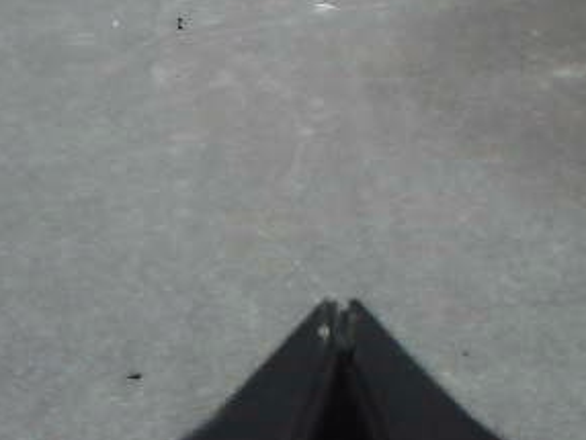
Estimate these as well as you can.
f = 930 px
The surface at 343,138 is less than 20 inches from camera, true? Yes or no?
Answer:
Yes
By what amount is the surface at 199,361 deeper than the surface at 437,416? Round it. Spell it out.
Answer:
Eight inches
Compared with the surface at 505,56, is the surface at 123,404 closer to the camera? Yes or no?
Answer:
Yes
Farther one, the surface at 42,367 or the surface at 21,238?
Answer:
The surface at 21,238
Tell me how far it is between the surface at 42,367 and the surface at 199,361. Round it. Spell it out.
Answer:
Two inches
Straight-line distance, the surface at 21,238 to the surface at 505,56? Round it. Spell it out.
Answer:
Nine inches
